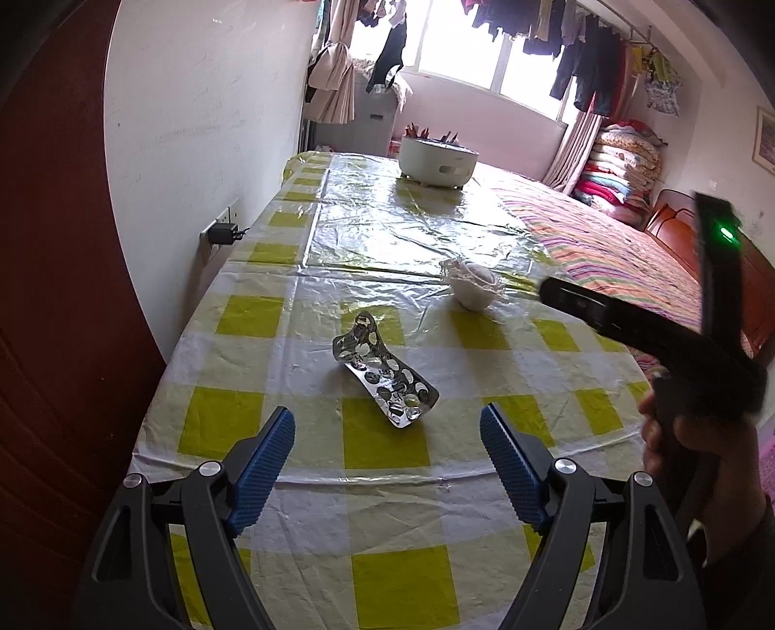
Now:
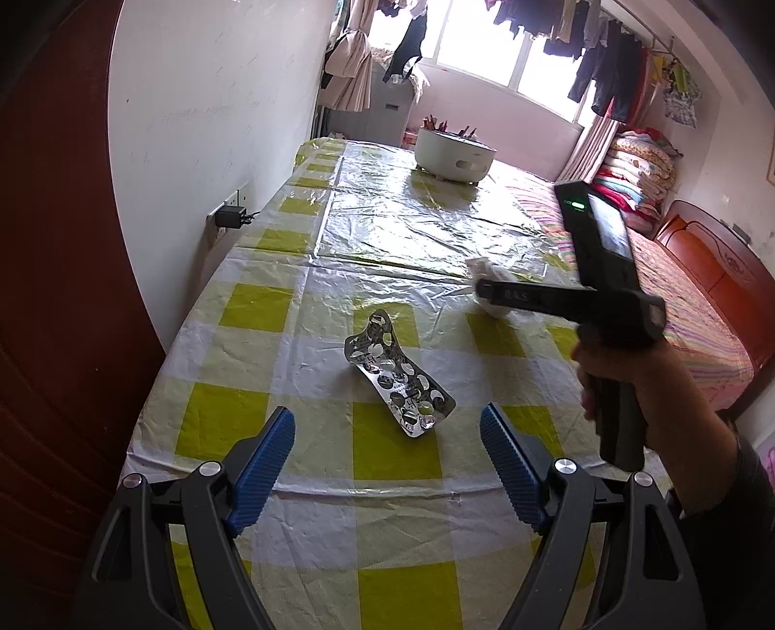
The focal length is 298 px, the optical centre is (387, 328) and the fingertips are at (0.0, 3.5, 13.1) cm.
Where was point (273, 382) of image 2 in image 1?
[268, 383]
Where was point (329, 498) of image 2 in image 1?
[321, 487]
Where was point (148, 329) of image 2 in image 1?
[148, 339]
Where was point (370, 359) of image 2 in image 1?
[357, 358]
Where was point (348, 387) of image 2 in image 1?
[338, 385]
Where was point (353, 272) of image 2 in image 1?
[340, 279]
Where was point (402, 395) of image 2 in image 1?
[388, 389]
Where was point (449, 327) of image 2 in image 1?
[433, 325]
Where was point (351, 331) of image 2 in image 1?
[339, 332]
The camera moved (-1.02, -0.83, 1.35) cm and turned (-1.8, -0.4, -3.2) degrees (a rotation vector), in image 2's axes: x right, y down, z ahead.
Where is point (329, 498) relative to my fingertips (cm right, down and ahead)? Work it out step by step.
In image 1: (321, 487)
Lens distortion: too large to triangulate
Depth by eye ≈ 14.5 cm
Right of the camera ≈ -3.3 cm
Down from the camera ≈ 9.5 cm
Offset = (right, down, depth) − fingertips = (-3.3, 9.5, 14.5) − (0.0, 3.5, 13.1) = (-3.3, 6.0, 1.4) cm
Between the fingers? no
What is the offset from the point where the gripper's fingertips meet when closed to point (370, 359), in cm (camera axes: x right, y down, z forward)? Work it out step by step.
In image 1: (357, 358)
Lens distortion: small
Corrected for the turn = (357, 358) rotated by (1.8, 0.4, 3.2) degrees = (358, 347)
Disparity in x = 358 − 370 = -12 px
Pixels from centre = 358 − 387 = -29 px
Depth = (focal length × move right − pixels from centre × move ahead) / disparity = (298 × (-1.02) − (-29) × 1.35) / (-12) = (-303.96 − (-39.15)) / (-12) = -264.81 / (-12) = 22.1 cm
Right of the camera = (x − centre x) × depth / focal length = (370 − 387) × 22.1 / 298 = -1.3 cm
Down from the camera = (y − centre y) × depth / focal length = (359 − 328) × 22.1 / 298 = 2.3 cm
Offset = (right, down, depth) − fingertips = (-1.3, 2.3, 22.1) − (0.0, 3.5, 13.1) = (-1.3, -1.2, 9.0) cm
Between the fingers? no
